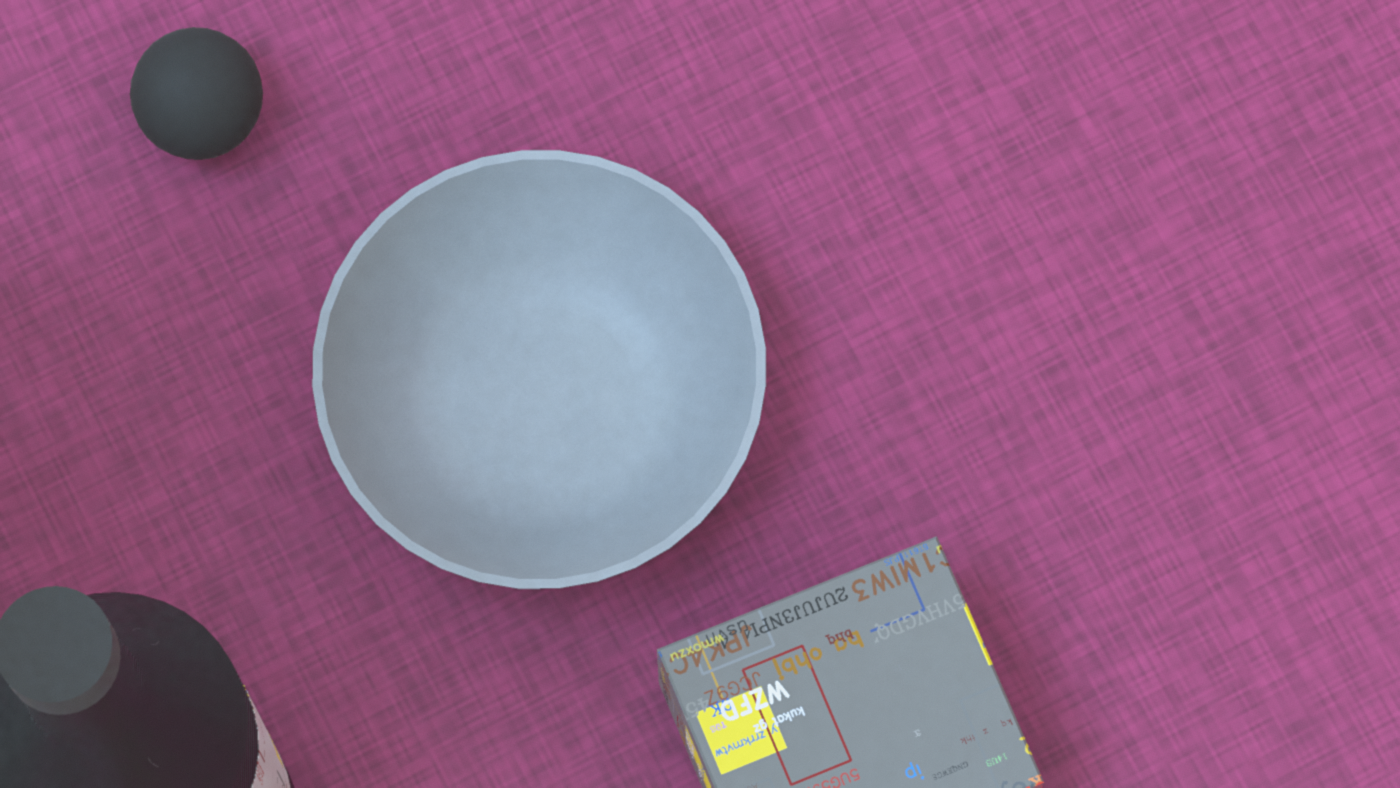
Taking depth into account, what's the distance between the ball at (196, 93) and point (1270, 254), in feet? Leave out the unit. 1
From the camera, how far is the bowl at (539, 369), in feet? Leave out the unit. 5
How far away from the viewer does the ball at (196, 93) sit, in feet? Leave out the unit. 5
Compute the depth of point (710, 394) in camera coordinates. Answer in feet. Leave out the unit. 5
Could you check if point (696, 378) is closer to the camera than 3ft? no
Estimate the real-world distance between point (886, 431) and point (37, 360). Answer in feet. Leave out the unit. 1
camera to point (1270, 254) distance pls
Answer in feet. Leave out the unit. 5
